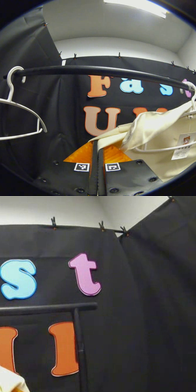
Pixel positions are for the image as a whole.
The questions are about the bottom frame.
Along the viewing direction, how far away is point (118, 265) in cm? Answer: approx. 141.2 cm
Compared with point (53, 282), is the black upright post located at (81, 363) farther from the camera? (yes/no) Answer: no
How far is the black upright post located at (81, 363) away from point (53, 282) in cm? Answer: approx. 74.4 cm
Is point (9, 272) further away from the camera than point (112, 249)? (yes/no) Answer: no
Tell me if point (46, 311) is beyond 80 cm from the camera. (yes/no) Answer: no
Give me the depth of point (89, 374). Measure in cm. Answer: approx. 96.6 cm
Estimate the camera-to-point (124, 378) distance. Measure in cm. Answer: approx. 109.3 cm
